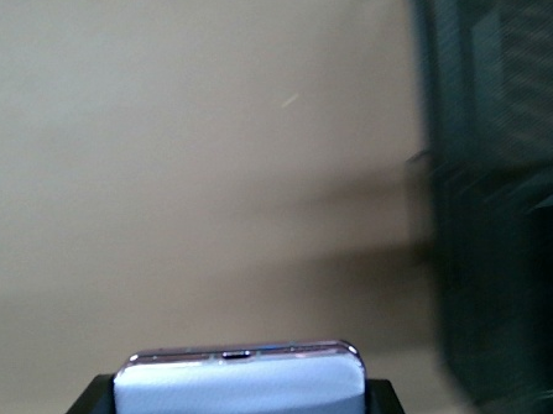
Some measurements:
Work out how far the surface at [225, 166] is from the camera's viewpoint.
around 38.9 centimetres

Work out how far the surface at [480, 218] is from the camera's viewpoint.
around 30.1 centimetres

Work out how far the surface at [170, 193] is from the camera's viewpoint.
around 39.1 centimetres

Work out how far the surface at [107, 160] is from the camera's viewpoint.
around 38.4 centimetres

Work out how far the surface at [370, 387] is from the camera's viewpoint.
around 14.0 centimetres

